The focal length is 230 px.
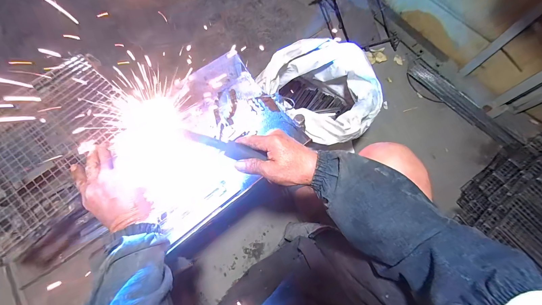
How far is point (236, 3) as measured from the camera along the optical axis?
1.24 meters

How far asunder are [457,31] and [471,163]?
54.2cm

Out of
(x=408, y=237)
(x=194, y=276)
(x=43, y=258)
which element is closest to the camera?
(x=408, y=237)

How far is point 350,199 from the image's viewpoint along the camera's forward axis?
32.2 cm

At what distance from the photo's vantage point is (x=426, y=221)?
29.4 cm

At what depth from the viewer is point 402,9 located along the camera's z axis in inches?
43.41

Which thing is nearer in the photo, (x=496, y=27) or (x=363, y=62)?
(x=363, y=62)

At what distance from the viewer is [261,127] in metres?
0.55

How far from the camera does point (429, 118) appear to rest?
0.98 meters

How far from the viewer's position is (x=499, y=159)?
891mm

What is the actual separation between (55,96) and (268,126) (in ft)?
1.35

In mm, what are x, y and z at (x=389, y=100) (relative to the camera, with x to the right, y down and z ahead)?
(551, -242, 1058)

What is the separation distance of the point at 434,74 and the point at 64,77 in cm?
131.1

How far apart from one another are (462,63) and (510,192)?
23.15 inches

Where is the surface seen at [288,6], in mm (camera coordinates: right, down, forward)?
(93, -795, 1243)

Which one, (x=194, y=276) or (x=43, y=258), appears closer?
(x=43, y=258)

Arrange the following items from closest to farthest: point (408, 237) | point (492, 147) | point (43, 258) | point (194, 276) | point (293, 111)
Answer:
point (408, 237), point (43, 258), point (293, 111), point (194, 276), point (492, 147)

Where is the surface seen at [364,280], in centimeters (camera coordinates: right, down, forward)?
(15.6, 21.3, 38.0)

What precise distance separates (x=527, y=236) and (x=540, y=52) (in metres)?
0.63

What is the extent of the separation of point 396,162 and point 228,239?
25.24 inches

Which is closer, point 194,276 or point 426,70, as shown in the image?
point 194,276

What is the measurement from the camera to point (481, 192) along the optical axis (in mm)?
764

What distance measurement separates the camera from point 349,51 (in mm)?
734
